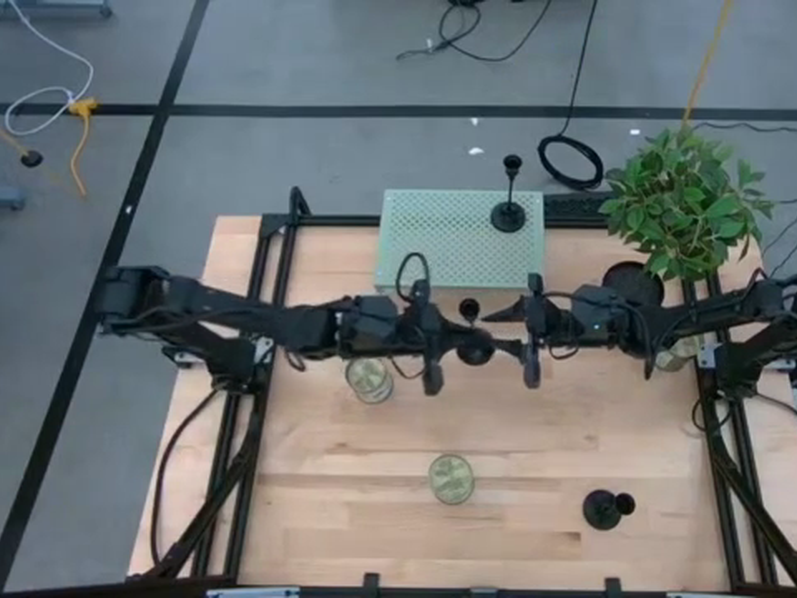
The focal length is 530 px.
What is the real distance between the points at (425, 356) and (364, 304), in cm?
14.5
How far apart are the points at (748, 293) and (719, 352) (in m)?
0.253
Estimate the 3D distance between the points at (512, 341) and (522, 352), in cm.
2.4
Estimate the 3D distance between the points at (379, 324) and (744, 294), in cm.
49.0
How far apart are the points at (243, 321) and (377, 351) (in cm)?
18.9
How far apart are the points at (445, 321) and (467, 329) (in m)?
0.040
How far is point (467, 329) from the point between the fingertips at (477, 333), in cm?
2.1
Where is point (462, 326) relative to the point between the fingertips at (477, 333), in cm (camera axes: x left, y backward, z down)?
2.4, 1.4, -1.2
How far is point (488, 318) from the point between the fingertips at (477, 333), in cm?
3.1
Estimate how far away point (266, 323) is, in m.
0.728
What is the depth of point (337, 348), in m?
0.735
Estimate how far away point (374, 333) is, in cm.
70.2
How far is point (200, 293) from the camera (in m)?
0.690
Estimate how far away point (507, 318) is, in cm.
87.3
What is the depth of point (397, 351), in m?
0.797
